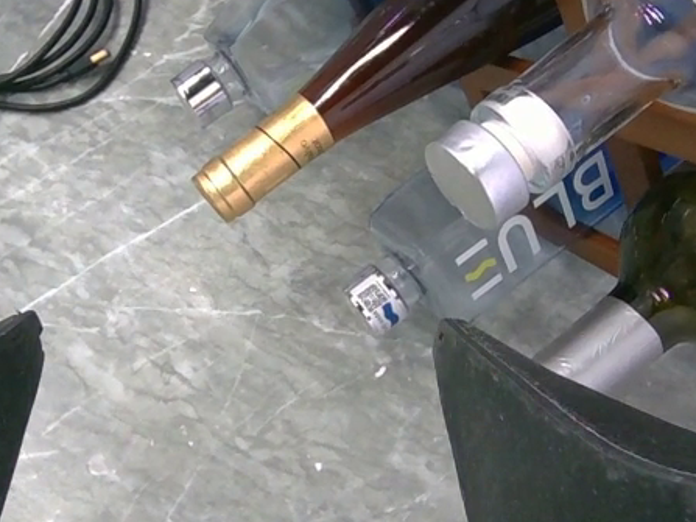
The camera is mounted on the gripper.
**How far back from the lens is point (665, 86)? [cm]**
It's about 21.9 centimetres away.

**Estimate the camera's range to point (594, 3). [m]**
Looks like 0.230 metres.

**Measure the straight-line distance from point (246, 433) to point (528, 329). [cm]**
Estimated: 18.4 centimetres.

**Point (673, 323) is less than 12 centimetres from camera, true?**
No

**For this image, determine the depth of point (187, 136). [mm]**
About 453 millimetres.

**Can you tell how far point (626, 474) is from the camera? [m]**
It's about 0.075 metres away.

